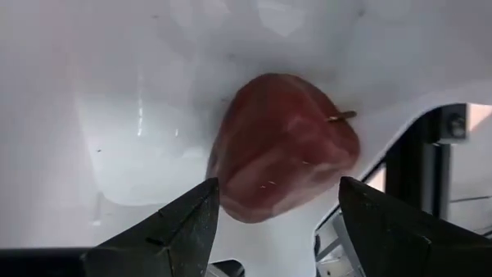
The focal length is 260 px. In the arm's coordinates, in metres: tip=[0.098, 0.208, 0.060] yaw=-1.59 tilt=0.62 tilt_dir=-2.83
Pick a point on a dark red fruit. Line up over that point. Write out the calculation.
Dark red fruit: at (282, 152)
Going straight down, the gripper lands at: (280, 163)
Error right in the image ≈ 0.002 m
Error up in the image ≈ 0.004 m
Image right, in the arm's axes = (cos(yaw), sin(yaw)) = (cos(-1.59), sin(-1.59)) = (-0.019, -1.000)
Image up, in the arm's axes = (-sin(yaw), cos(yaw)) = (1.000, -0.019)
Move = error right * image right + error up * image up = 0.002 * (-0.019, -1.000) + 0.004 * (1.000, -0.019) = (0.004, -0.002) m
Target = tip + move = (0.098, 0.208) + (0.004, -0.002) = (0.102, 0.206) m
Distance to move = sqrt(0.004^2 + (-0.002)^2) = 0.004 m
Lined up before the move (within 0.02 m)? 0.004 < 0.02, so yes
